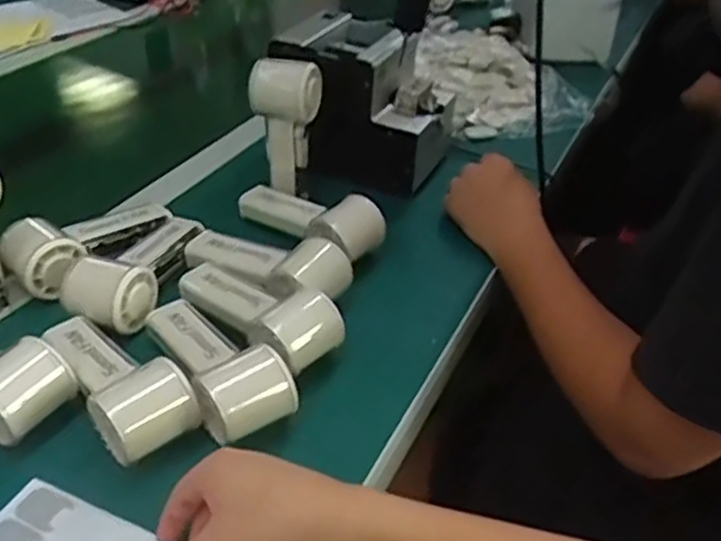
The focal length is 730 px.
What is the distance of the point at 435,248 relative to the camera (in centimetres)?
74.1

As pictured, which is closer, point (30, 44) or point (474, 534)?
point (474, 534)

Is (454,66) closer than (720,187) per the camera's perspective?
No

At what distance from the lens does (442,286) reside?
695 millimetres

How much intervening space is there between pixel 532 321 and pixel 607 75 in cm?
58.6

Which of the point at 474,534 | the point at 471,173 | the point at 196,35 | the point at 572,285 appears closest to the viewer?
the point at 474,534

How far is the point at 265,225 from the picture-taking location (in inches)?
28.97

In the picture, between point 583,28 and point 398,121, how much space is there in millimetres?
474

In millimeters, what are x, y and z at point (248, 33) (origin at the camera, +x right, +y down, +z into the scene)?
(-277, -586, 1801)

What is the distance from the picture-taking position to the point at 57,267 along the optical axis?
0.624 meters

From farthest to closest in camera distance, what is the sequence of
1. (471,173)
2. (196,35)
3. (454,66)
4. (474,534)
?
(196,35) > (454,66) > (471,173) > (474,534)

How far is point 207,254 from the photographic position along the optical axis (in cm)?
65.8

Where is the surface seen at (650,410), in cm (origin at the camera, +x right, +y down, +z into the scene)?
(21.4, 10.3, 53.6)

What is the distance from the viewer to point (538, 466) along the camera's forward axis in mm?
779

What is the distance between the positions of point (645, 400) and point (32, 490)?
0.431m

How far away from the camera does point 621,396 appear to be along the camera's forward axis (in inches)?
21.72

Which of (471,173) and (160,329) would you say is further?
(471,173)

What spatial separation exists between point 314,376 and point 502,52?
0.666m

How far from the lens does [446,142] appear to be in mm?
870

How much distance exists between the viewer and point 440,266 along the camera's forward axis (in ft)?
2.363

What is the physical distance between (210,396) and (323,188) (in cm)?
37.2

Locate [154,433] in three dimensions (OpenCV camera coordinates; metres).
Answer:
(-0.138, 0.109, 0.487)

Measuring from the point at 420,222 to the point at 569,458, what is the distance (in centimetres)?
29.0
